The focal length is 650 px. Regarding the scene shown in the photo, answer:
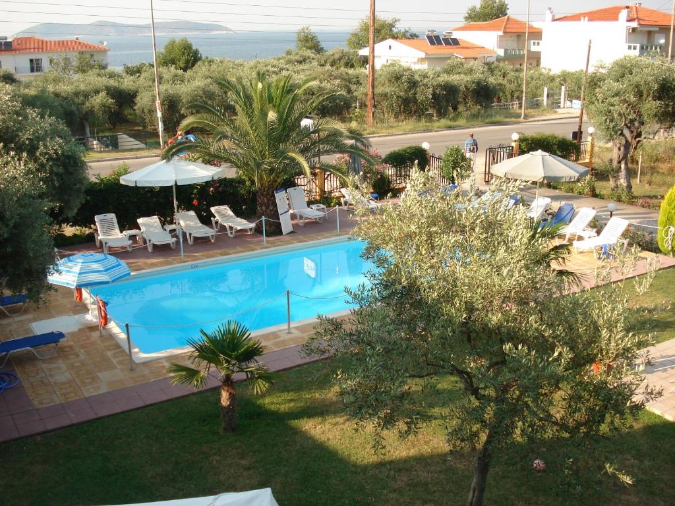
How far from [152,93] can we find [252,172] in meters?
22.5

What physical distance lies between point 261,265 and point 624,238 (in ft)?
28.8

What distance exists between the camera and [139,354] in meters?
10.7

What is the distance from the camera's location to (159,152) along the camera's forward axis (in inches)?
1179

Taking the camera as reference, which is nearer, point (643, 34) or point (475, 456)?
point (475, 456)

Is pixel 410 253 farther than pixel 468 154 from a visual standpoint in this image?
No

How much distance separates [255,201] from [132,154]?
14.5 meters

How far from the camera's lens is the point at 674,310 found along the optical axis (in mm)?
11844

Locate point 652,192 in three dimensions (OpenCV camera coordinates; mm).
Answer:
(10175, -1950, 20938)

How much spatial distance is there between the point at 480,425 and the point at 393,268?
1544mm

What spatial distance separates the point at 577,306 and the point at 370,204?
7.51 feet

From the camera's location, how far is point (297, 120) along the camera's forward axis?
658 inches

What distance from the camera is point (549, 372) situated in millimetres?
4801

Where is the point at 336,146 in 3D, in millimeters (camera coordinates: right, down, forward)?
(-26, -2799, 17031)

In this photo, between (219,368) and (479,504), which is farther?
(219,368)

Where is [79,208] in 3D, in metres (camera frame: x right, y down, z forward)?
(-6.26, -1.08, 15.70)

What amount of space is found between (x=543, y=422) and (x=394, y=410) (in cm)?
120

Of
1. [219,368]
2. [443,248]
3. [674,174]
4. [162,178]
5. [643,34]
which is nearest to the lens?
[443,248]

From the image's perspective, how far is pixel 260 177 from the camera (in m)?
16.6

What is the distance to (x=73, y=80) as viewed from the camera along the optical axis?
129 feet

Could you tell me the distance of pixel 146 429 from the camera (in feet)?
27.5

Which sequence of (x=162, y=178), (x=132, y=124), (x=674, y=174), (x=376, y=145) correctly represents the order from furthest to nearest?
(x=132, y=124)
(x=376, y=145)
(x=674, y=174)
(x=162, y=178)

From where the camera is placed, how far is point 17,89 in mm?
27062
